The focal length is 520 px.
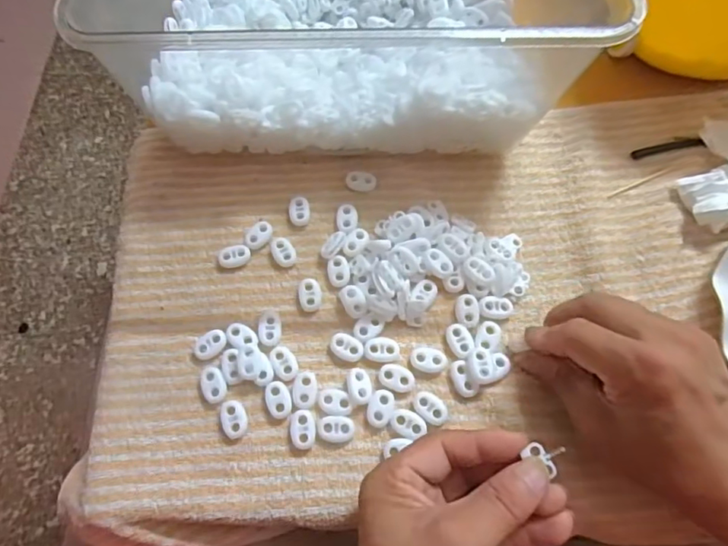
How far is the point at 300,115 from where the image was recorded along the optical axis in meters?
0.337

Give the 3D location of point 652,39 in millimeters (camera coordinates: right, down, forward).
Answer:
(218, -179, 401)

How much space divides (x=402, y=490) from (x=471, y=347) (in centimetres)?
10.7

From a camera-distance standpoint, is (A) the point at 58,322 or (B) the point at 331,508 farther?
(A) the point at 58,322

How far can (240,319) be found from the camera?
34.3cm

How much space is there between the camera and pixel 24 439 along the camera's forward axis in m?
0.777

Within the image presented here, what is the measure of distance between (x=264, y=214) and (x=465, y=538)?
0.239m

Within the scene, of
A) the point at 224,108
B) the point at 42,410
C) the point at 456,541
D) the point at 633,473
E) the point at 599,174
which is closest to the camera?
the point at 456,541

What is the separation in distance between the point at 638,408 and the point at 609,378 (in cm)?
1.8

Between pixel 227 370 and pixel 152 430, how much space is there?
0.188 feet

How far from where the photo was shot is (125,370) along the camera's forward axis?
33.1cm

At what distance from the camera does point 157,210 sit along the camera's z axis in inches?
14.58

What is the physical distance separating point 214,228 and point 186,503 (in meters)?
0.178

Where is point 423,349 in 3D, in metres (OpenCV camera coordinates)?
(0.037, 0.048, 0.341)

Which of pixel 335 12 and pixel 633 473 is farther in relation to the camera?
pixel 335 12

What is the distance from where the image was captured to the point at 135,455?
31.3 cm

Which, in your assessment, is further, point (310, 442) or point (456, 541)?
point (310, 442)

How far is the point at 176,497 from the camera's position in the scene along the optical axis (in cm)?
30.6

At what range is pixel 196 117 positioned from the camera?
1.072 ft

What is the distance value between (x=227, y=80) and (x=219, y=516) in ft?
0.889

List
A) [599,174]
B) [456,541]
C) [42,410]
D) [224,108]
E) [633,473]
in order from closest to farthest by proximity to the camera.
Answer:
1. [456,541]
2. [633,473]
3. [224,108]
4. [599,174]
5. [42,410]

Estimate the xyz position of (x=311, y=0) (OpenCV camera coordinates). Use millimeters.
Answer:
(-43, -224, 407)

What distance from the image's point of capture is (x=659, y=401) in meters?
0.263
